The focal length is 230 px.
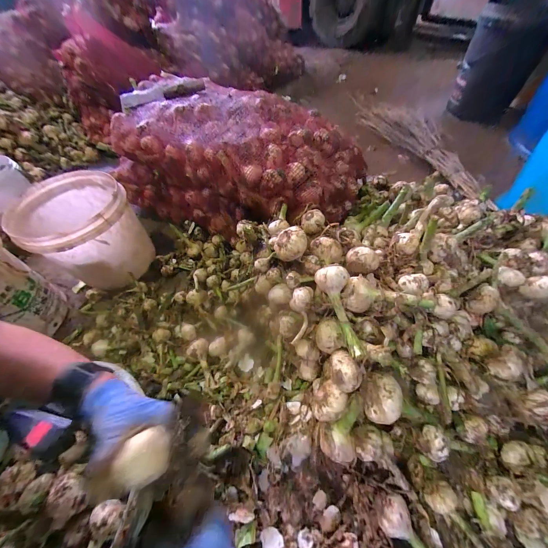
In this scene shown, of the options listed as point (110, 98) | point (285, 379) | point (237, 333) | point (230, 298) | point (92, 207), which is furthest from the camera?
point (110, 98)

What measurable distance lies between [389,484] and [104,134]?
5.422 feet

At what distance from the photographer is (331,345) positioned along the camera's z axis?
385mm

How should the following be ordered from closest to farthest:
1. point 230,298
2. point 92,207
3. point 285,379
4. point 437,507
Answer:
1. point 437,507
2. point 285,379
3. point 230,298
4. point 92,207

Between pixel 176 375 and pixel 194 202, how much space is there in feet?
1.597

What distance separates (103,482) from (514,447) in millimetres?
567

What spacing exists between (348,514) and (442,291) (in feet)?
1.279

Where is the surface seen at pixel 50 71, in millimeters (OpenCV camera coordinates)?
(-1238, -1118, 1280)

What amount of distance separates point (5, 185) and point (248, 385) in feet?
3.722

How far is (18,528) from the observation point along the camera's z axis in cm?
34.5

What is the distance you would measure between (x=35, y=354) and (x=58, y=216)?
22.50 inches

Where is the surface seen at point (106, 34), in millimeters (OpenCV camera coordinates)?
(-752, -1071, 1035)

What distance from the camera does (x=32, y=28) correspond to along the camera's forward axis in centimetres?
126.5

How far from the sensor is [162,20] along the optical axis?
1.341 metres

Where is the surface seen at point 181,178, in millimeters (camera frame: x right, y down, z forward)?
(-263, -272, 657)

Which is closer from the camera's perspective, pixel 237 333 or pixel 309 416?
pixel 309 416

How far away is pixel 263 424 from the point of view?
40.1cm

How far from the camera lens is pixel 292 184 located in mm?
499

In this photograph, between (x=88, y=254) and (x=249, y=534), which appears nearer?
(x=249, y=534)

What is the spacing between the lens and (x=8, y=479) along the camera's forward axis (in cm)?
36.9

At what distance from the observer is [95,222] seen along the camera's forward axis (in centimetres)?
51.0

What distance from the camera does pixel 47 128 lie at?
1.181 metres

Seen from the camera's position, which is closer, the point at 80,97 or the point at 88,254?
the point at 88,254
